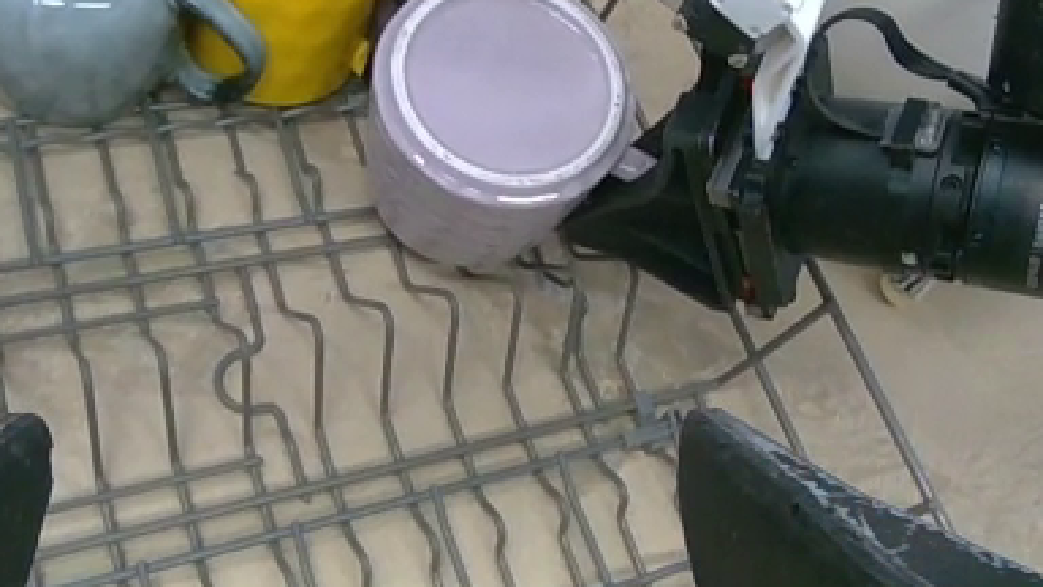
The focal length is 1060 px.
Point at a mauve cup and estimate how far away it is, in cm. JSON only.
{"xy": [501, 91], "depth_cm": 41.1}
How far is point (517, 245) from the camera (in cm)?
43.0
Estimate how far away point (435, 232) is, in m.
0.421
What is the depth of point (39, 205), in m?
0.442
